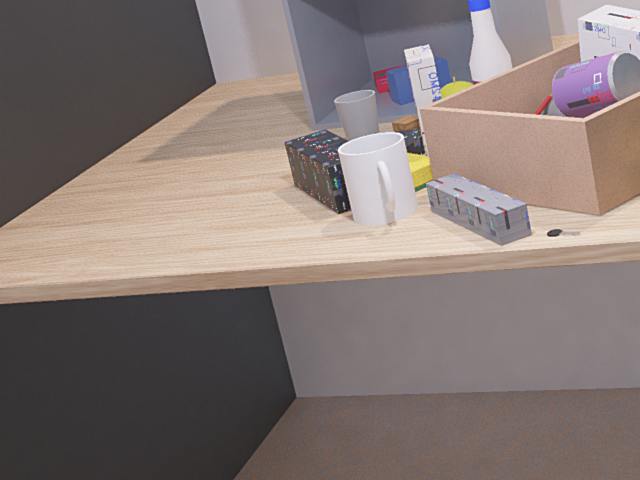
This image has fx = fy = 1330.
<question>Which is the far one, the cup at (358, 114) or the box at (479, 209)?
A) the box B) the cup</question>
<answer>B</answer>
<question>Which is the far one, the point at (314, 114) or the can at (596, 83)?
A) the can at (596, 83) B) the point at (314, 114)</question>
<answer>B</answer>
<question>Which is the far one, the point at (460, 108) or the point at (74, 389)?
A) the point at (460, 108) B) the point at (74, 389)</question>
<answer>B</answer>
<question>Which is the far one, the point at (38, 455) or the mug at (378, 178)?
A) the point at (38, 455) B) the mug at (378, 178)</question>
<answer>A</answer>
<question>Which is the far one, the point at (351, 31) or the point at (479, 358)?
A) the point at (479, 358) B) the point at (351, 31)</question>
<answer>A</answer>
